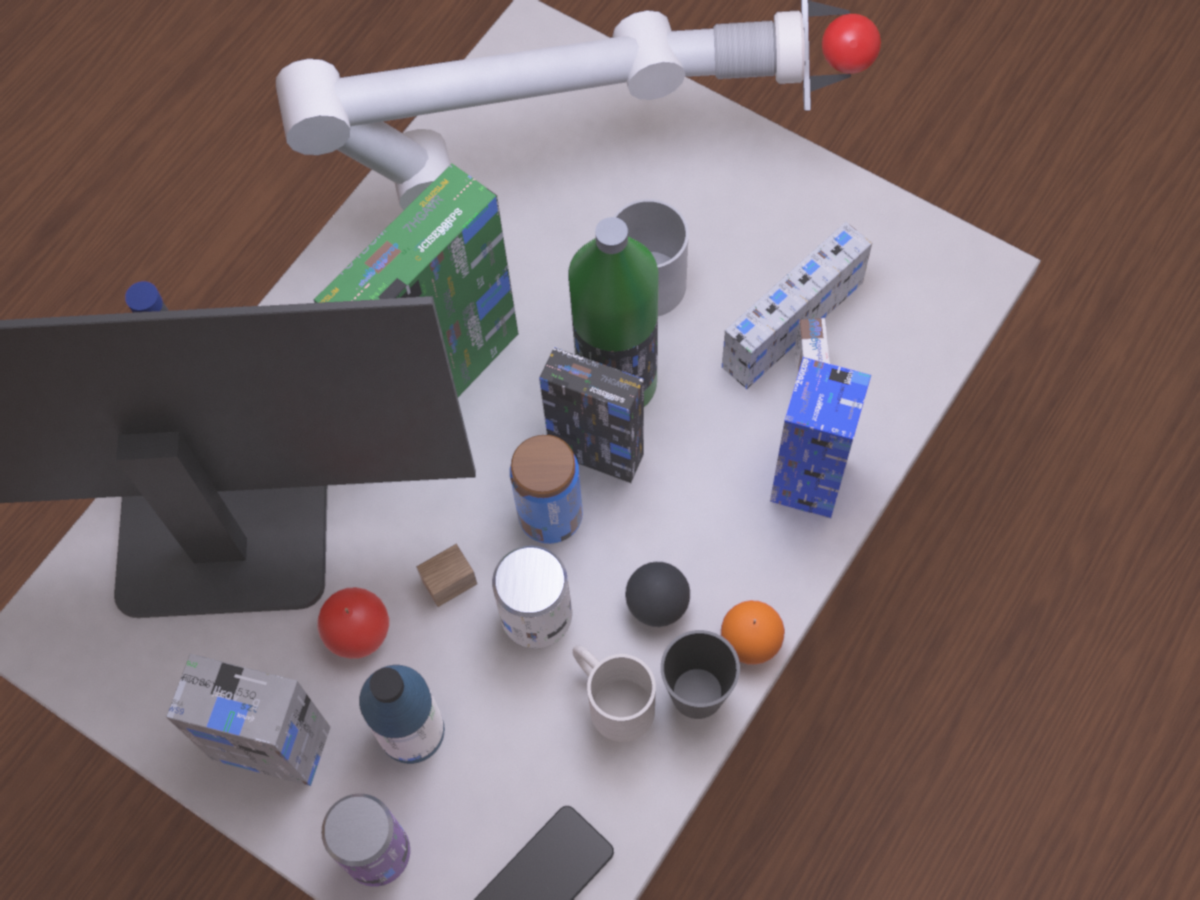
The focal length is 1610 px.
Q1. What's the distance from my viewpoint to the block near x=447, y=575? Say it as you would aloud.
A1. Five feet

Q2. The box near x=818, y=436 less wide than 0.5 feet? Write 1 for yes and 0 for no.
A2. 1

